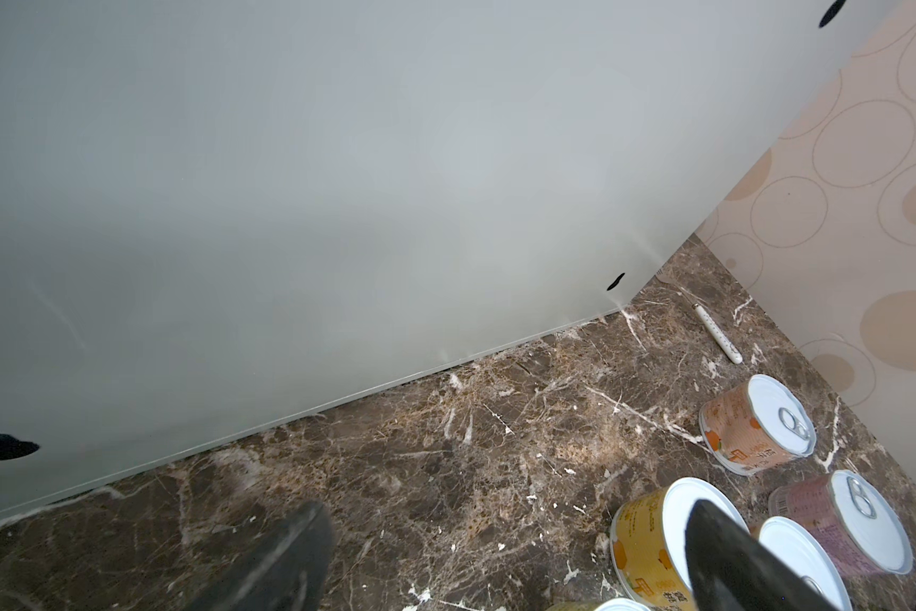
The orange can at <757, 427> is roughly 9.7 cm across.
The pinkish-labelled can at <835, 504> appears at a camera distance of 30.0 cm.
